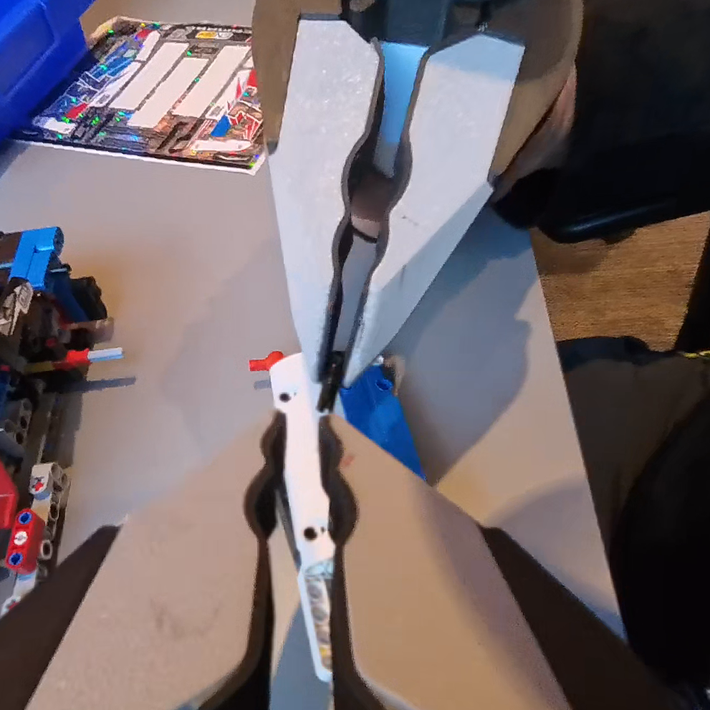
What's the z-distance of the surface at (312, 469) from the camera (inches)? Answer: 8.0
The surface at (61, 419) is how far from the camera (inches)? Answer: 9.8
Would the surface at (20, 435) be more than 5 inches from the camera in this shot? Answer yes or no. Answer: yes
Give me the depth of the surface at (696, 124). (Unit: inches) Answer: 11.7
